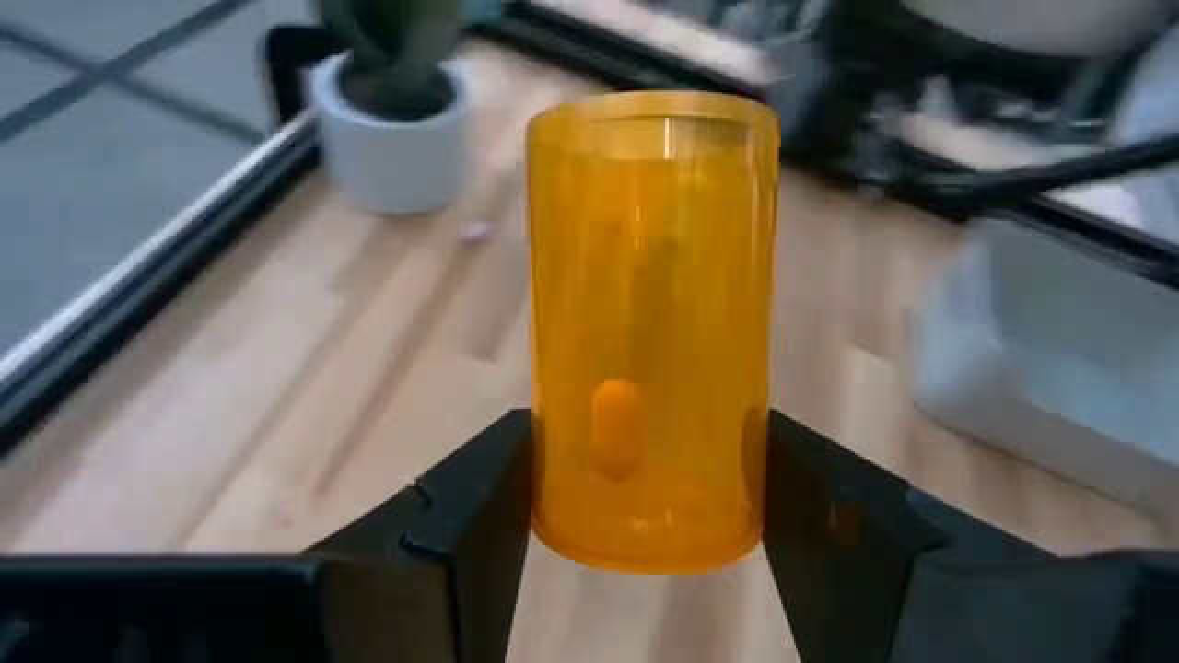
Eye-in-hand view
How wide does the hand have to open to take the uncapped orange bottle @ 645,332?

Approx. 37 mm

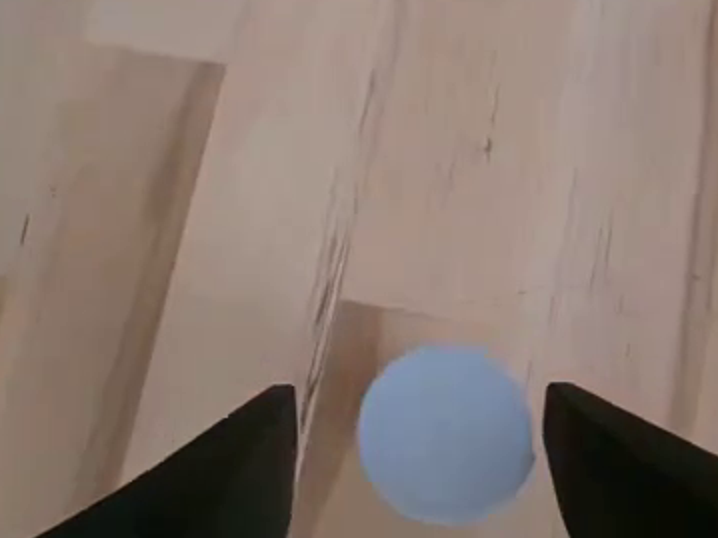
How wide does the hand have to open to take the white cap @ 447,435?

Approx. 24 mm

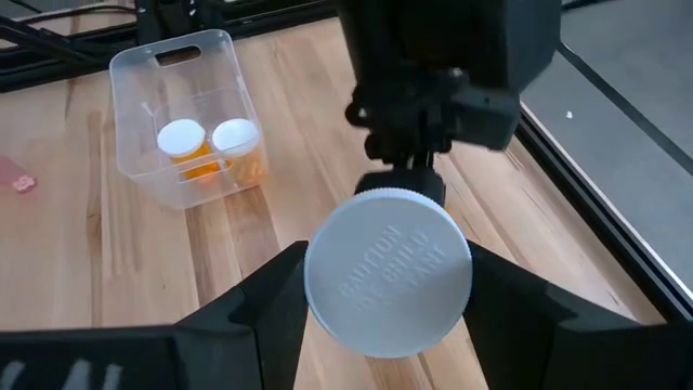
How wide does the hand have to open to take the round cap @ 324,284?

Approx. 44 mm

